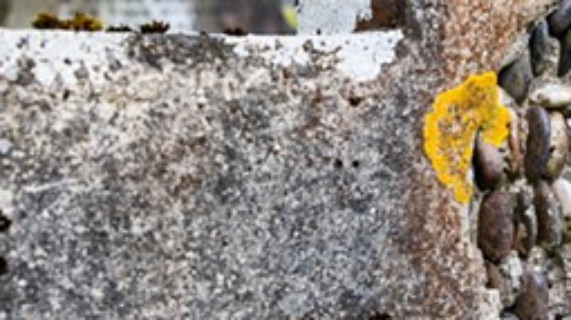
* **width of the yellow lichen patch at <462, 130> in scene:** 0.041 metres.
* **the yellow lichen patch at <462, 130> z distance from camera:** 1.045 metres.
